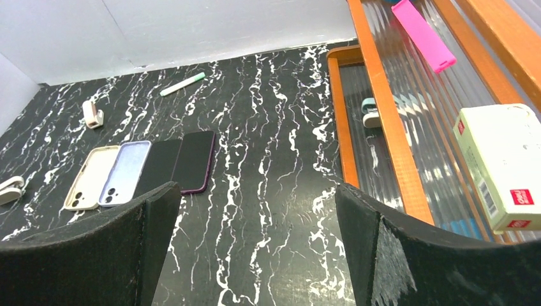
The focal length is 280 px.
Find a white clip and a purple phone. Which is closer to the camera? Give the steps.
White clip: pixel (92, 116), depth ≈ 66.2 cm
Purple phone: pixel (196, 152), depth ≈ 56.1 cm
Comparison: 56.1 < 66.2
Closer: purple phone
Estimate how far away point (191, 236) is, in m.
0.455
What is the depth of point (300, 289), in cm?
37.4
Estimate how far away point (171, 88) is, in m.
0.706
